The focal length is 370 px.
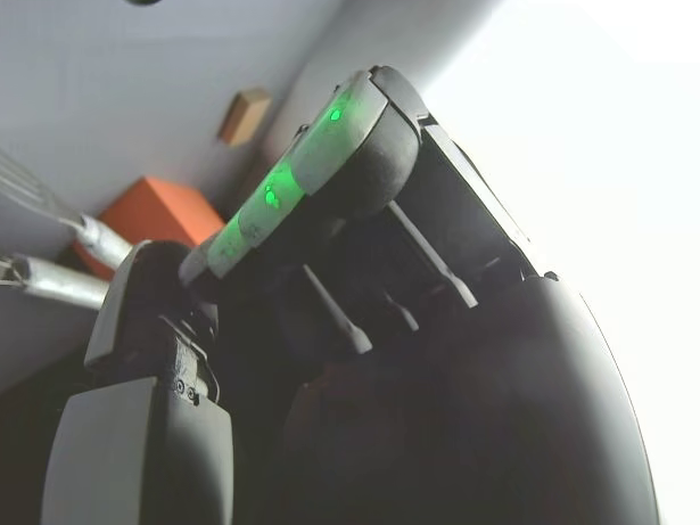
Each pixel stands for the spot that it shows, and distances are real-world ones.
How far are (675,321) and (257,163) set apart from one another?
506mm

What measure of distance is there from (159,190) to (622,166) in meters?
0.43

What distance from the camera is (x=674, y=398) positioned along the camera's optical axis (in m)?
0.41

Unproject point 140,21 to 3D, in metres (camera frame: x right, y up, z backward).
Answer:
(-0.116, 0.135, -0.219)

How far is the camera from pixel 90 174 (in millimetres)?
301

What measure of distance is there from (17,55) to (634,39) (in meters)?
0.40

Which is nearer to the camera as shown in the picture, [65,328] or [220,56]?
[220,56]

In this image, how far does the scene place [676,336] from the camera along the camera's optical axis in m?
0.38

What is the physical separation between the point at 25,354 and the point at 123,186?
31.6 cm

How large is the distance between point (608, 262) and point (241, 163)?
427 millimetres

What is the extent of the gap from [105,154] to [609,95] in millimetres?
406

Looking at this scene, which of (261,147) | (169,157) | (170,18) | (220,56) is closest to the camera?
(170,18)

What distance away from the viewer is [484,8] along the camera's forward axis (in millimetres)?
309

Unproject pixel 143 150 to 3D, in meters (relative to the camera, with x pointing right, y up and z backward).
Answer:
(-0.169, 0.091, -0.322)

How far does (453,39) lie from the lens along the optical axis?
32.8cm

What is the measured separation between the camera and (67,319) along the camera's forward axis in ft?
1.64

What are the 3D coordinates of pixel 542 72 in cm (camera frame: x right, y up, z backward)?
(16.4, 16.2, -31.8)

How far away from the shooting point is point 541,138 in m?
0.34

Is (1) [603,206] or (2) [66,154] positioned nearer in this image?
(2) [66,154]

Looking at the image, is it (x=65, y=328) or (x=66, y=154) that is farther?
(x=65, y=328)

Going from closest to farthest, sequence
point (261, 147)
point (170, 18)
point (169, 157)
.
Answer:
point (170, 18)
point (169, 157)
point (261, 147)

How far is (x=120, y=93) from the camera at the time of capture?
0.835ft

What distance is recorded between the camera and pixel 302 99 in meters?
0.41
